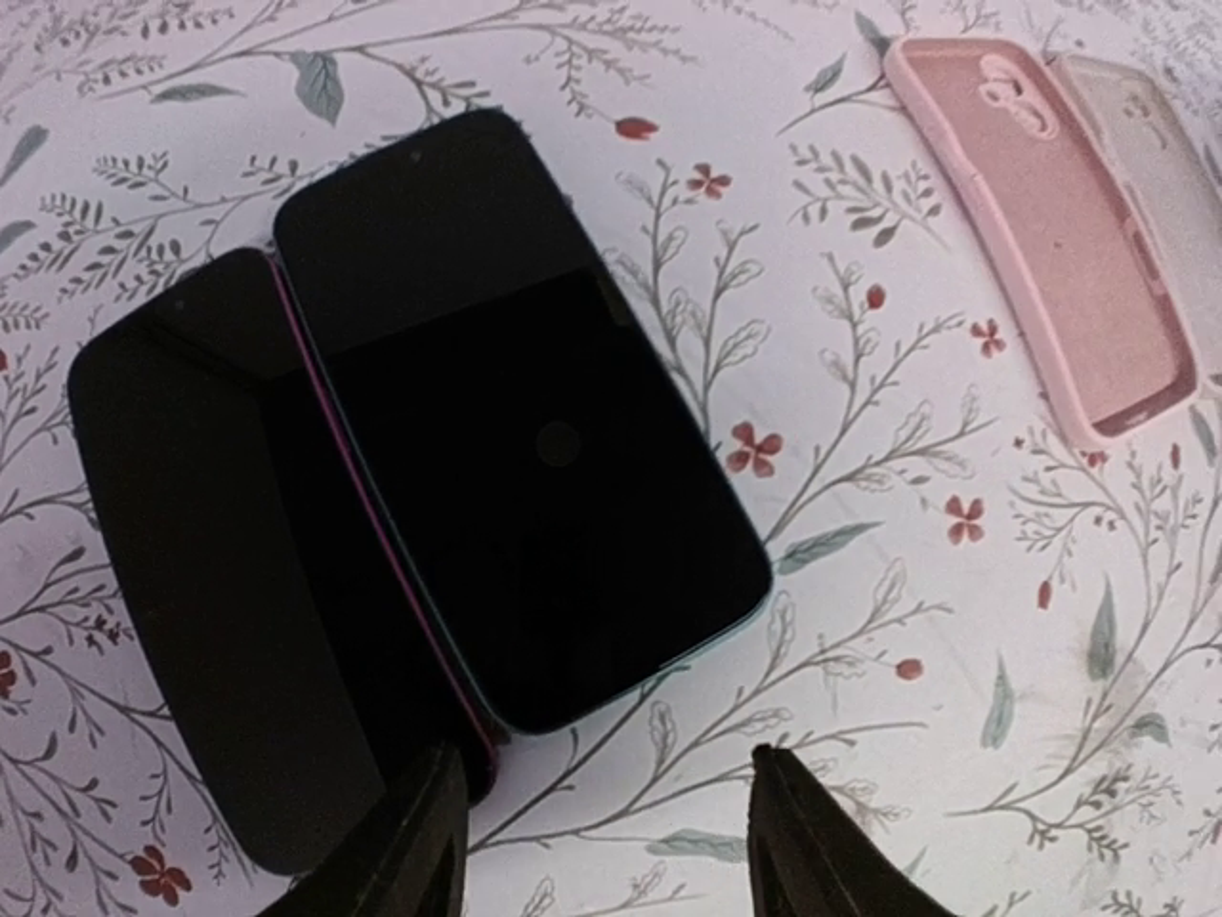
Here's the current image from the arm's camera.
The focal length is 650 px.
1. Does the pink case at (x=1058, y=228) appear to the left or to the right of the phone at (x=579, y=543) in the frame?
right
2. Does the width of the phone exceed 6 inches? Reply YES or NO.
NO.
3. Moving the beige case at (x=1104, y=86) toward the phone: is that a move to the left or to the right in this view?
left
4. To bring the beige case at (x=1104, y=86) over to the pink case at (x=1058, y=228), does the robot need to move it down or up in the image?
down
